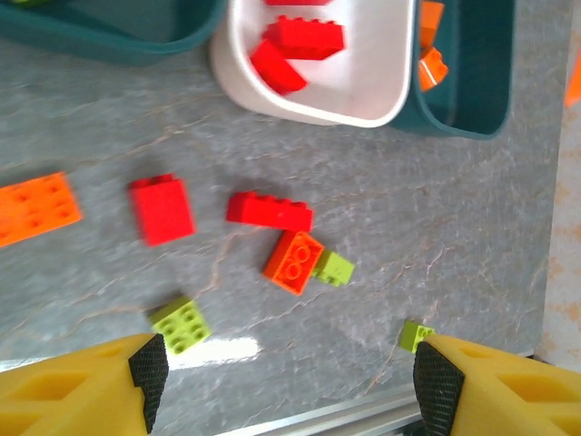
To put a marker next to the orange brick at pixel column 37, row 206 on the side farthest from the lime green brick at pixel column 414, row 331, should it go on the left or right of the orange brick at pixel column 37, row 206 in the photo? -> left
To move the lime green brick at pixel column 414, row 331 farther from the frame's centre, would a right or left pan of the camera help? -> left
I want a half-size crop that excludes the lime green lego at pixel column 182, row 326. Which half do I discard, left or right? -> left
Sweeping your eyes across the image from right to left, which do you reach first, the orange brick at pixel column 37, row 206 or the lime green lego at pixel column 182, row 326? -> the lime green lego
